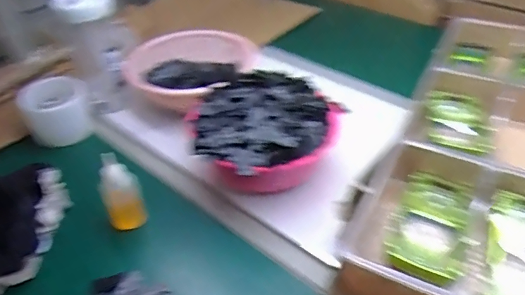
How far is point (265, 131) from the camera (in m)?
0.559
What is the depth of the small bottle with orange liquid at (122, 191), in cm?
57.2
